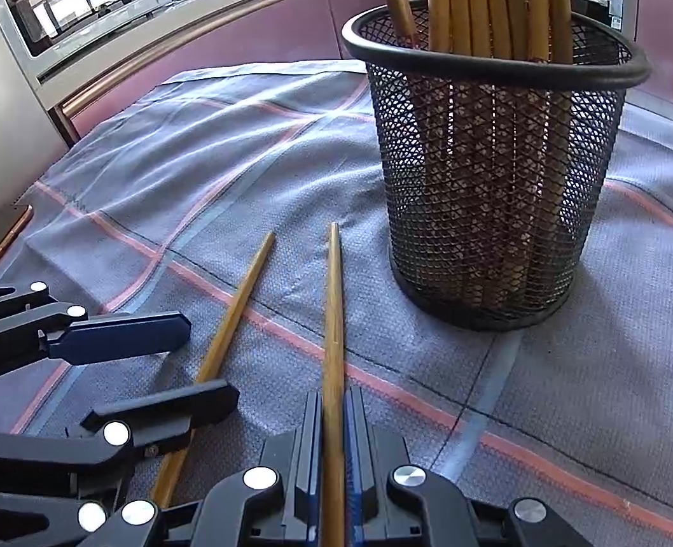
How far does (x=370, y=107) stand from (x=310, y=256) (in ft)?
0.460

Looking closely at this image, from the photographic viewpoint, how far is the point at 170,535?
61 mm

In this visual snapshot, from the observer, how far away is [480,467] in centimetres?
10.2

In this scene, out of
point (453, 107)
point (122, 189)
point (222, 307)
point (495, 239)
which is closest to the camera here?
point (453, 107)

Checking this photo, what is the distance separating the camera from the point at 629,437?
0.309 ft

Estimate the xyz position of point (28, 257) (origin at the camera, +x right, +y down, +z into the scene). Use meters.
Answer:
(-0.238, -0.018, 0.233)

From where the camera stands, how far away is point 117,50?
1.577 feet

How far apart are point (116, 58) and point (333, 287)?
0.597 m

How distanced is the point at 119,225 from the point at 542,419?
0.251 metres

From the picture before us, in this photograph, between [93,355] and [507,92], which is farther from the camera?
[93,355]

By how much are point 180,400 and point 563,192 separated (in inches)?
5.08

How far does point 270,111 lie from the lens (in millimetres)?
278

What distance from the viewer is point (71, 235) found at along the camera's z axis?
0.231 metres

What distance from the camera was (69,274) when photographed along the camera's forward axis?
203 millimetres

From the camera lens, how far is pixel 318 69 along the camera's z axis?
1.021 feet

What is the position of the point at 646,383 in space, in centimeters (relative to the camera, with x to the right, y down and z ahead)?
(11.3, 3.6, 10.4)

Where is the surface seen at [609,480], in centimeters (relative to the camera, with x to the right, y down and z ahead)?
(8.7, 6.2, 8.8)

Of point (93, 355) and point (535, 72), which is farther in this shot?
point (93, 355)

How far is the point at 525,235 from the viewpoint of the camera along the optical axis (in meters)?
0.103

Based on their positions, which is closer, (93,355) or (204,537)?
(204,537)

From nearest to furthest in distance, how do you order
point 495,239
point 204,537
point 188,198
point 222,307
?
point 204,537 → point 495,239 → point 222,307 → point 188,198

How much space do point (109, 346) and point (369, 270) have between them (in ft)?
0.362

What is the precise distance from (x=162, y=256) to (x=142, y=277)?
1.6cm
